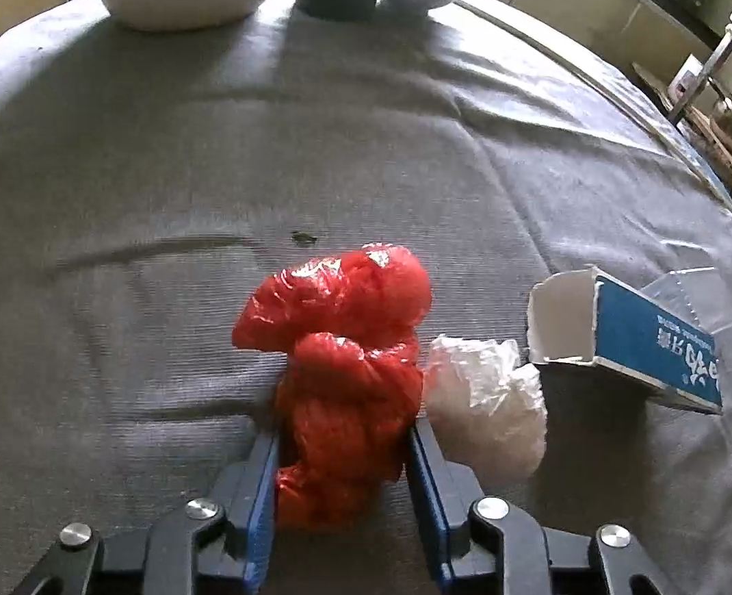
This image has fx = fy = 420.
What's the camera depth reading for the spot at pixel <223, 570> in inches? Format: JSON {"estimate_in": 2.5}
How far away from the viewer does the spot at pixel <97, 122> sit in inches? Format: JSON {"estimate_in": 7.3}
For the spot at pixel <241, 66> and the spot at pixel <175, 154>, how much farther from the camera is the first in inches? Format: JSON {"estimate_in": 2.1}
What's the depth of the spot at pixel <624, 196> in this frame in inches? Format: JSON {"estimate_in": 10.8}
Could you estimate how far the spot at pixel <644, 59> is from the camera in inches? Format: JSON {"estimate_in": 43.5}
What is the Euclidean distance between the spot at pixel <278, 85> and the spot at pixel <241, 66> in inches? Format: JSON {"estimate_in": 1.4}
